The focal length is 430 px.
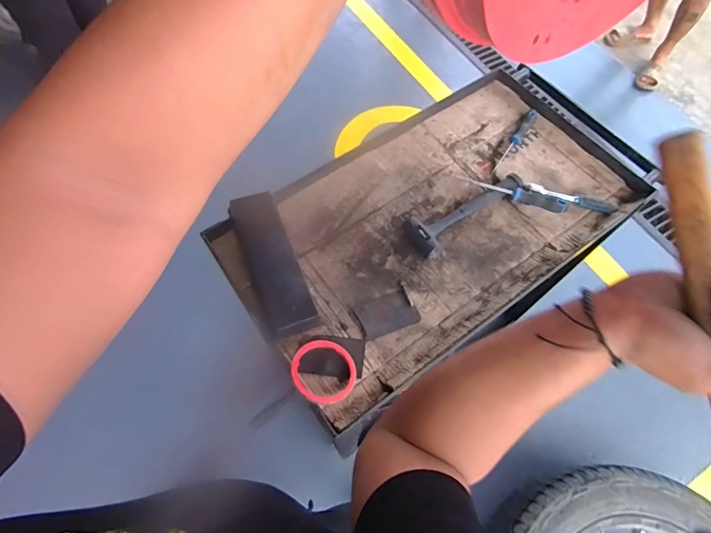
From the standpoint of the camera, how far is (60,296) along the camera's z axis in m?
0.19

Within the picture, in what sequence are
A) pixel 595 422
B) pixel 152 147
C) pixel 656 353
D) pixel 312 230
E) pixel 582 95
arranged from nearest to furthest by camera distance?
pixel 152 147 → pixel 656 353 → pixel 312 230 → pixel 595 422 → pixel 582 95

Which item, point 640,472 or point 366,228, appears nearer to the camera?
point 366,228

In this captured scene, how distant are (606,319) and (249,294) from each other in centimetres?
62.2

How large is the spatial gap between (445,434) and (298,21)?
1.177 ft

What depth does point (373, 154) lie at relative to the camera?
94.6cm

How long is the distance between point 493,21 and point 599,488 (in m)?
1.21

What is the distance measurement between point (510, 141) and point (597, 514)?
960 mm

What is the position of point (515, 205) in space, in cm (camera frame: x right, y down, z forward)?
(33.7, -12.9, 90.5)

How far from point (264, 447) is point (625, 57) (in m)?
2.59

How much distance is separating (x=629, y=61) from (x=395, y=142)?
6.720ft

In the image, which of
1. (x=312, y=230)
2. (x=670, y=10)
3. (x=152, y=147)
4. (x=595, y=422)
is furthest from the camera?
(x=670, y=10)

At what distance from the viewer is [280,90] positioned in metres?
0.25

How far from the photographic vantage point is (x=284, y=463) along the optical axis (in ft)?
4.02

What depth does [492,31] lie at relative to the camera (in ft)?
1.18

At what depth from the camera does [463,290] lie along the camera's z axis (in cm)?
81.9

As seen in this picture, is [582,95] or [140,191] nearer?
[140,191]

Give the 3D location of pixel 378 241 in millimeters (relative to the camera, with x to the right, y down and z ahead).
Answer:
(47, -50, 870)

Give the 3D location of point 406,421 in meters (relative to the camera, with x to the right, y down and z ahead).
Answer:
(0.050, 0.152, 0.422)

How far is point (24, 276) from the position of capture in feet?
0.58

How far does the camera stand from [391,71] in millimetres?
2439

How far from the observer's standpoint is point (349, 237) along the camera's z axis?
34.21 inches

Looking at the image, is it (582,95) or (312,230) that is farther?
(582,95)
